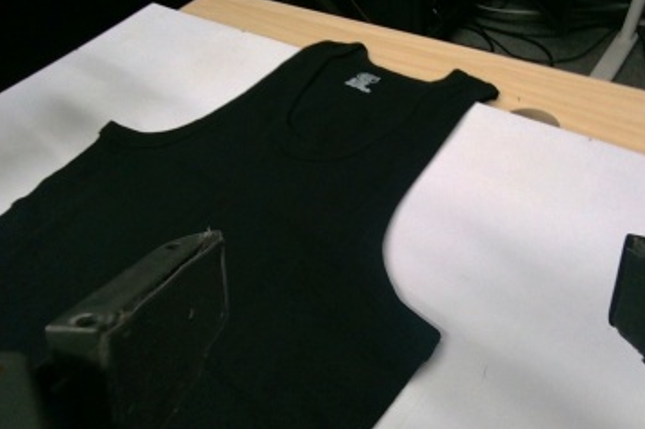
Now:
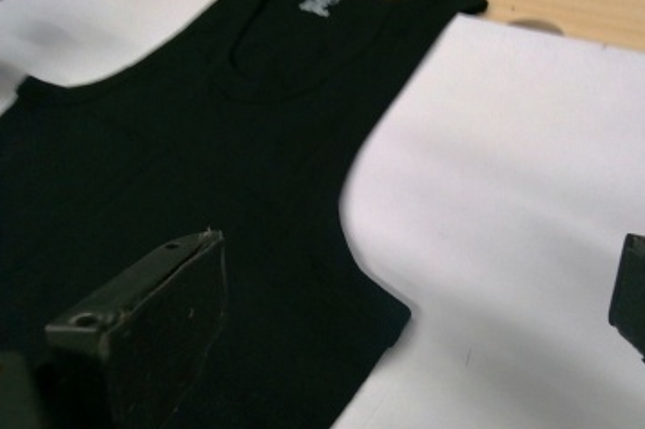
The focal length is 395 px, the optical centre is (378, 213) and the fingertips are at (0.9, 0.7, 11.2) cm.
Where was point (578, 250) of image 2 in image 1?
[571, 297]
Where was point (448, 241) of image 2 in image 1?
[471, 283]
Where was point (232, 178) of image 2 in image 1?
[293, 221]
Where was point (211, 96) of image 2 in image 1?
[271, 152]
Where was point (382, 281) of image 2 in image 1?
[418, 311]
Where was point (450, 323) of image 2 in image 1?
[472, 346]
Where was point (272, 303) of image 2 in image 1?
[328, 323]
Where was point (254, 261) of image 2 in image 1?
[313, 289]
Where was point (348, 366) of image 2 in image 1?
[392, 375]
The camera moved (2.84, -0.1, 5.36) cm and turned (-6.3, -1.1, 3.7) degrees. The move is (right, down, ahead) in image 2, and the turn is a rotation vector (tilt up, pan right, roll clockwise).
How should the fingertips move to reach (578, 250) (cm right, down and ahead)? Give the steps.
Match in image 1: (571, 297)
Lens distortion: small, but the point shifts too little to triangulate reliably
Estimated depth ≈ 16.4 cm
Right of the camera = (x - centre x) × depth / focal length = (578 - 378) × 16.4 / 395 = 8.3 cm
Down from the camera = (y - centre y) × depth / focal length = (250 - 213) × 16.4 / 395 = 1.5 cm
Offset = (right, down, depth) - fingertips = (8.3, 1.5, 16.4) - (0.9, 0.7, 11.2) = (7.4, 0.8, 5.2) cm
Between the fingers? no
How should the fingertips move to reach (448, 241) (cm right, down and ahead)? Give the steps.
Match in image 1: (471, 283)
Lens distortion: small
Corrected for the turn = (471, 283) rotated by (6.3, 1.1, -3.7) degrees = (481, 233)
Parallax in x = 481 - 448 = 33 px
Pixels from centre = 481 - 378 = 103 px
Depth = (focal length × move right - pixels from centre × move ahead) / parallax = (395 × 2.84 - 103 × 5.36) / 33 = (1121.8 - 552.08) / 33 = 569.72 / 33 = 17.3 cm
Right of the camera = (x - centre x) × depth / focal length = (448 - 378) × 17.3 / 395 = 3.1 cm
Down from the camera = (y - centre y) × depth / focal length = (241 - 213) × 17.3 / 395 = 1.2 cm
Offset = (right, down, depth) - fingertips = (3.1, 1.2, 17.3) - (0.9, 0.7, 11.2) = (2.2, 0.5, 6.1) cm
Between the fingers? no
